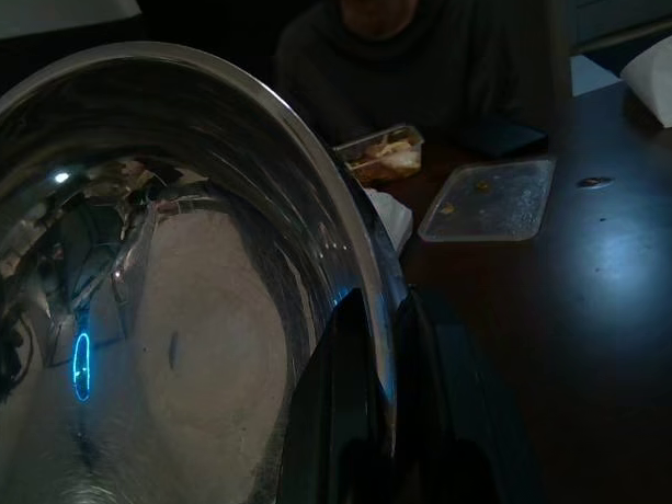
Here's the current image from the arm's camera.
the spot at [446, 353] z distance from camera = 7.4 centimeters
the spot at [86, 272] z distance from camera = 15.4 centimeters
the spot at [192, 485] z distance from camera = 13.0 centimeters
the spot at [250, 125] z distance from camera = 10.8 centimeters
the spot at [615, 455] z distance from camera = 20.7 centimeters
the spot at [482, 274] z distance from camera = 35.7 centimeters
